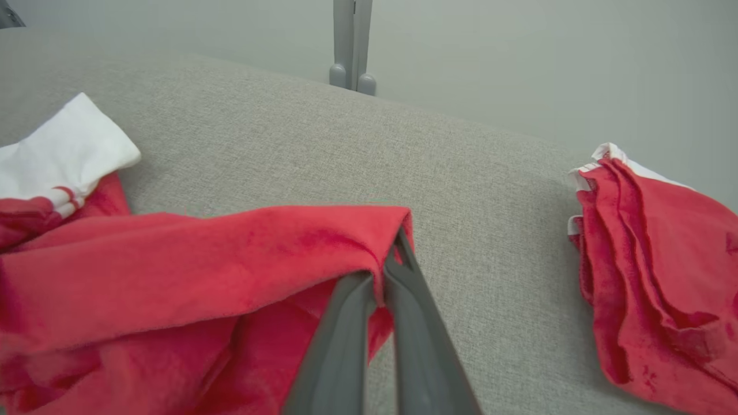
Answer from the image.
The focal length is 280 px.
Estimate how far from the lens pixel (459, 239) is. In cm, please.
21.0
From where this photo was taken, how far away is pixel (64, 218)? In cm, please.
15.9
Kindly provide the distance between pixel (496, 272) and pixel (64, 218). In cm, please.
27.3
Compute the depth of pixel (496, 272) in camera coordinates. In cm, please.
19.7
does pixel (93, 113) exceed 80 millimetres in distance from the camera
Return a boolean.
true
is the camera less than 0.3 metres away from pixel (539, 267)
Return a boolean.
true
